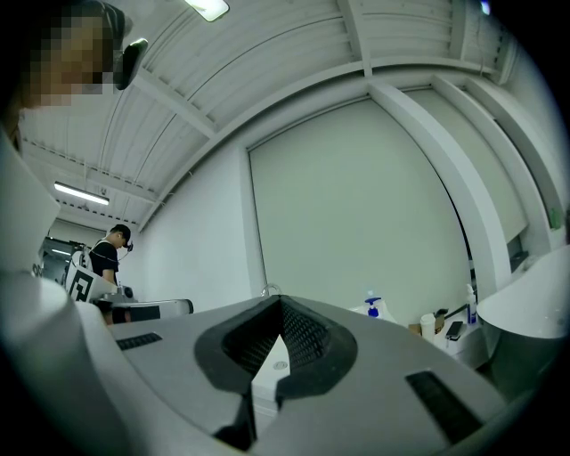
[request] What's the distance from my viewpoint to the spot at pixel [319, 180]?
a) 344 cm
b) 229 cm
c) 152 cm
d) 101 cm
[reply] d
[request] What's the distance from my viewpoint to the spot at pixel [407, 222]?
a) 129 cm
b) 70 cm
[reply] b
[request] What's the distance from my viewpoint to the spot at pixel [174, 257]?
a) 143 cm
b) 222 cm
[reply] a
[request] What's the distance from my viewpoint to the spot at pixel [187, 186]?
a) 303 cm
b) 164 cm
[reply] b
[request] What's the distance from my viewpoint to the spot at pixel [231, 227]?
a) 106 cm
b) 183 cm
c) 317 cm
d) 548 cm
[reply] a
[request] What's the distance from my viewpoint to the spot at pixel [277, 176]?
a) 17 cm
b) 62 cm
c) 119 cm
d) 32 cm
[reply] c
